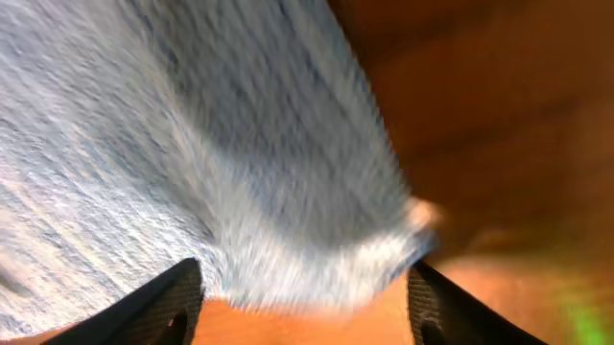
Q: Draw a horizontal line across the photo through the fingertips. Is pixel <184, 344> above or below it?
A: Pixel <184, 344> appears below the fingertips in the photo.
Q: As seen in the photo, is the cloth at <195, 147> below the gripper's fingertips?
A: Nope.
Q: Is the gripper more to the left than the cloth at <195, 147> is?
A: nope
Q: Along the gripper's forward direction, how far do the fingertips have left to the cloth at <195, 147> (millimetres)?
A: For the fingertips to be even with the cloth at <195, 147>, the arm must advance 8 mm.
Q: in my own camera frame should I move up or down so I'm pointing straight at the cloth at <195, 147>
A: Judging by the wrist camera, the tool tip reaches alignment with the cloth at <195, 147> by moving up.
